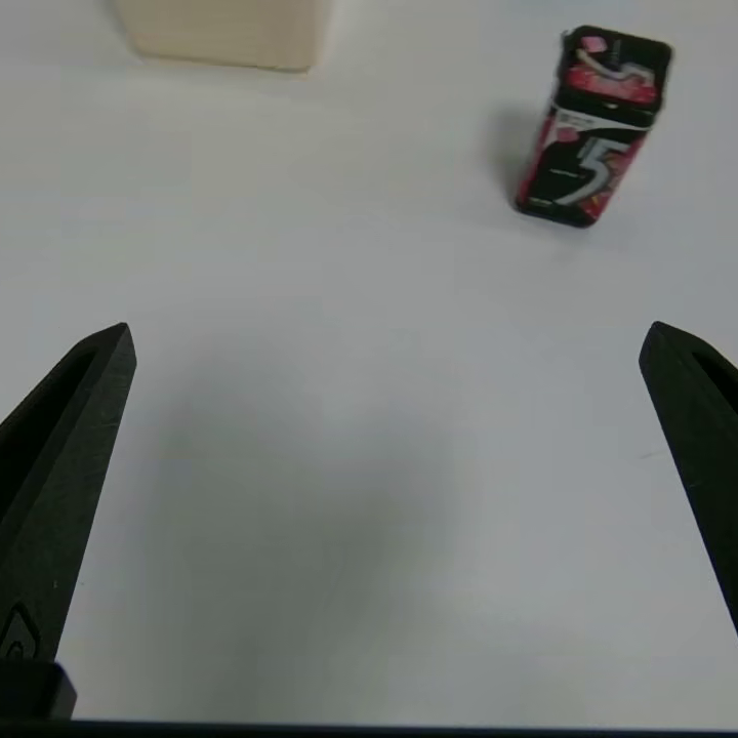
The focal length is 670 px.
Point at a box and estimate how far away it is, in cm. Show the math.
Pixel: (226, 32)
Edge pixels: (123, 36), (323, 36)
Apparent span = 323 - 123 = 200 px
Real span ~ 11.3 cm
Depth = focal length * real span / apparent span = 670 * 11.3 / 200 = 37.9 cm
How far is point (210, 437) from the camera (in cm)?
29.3
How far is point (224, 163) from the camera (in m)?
0.351
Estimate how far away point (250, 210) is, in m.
0.339
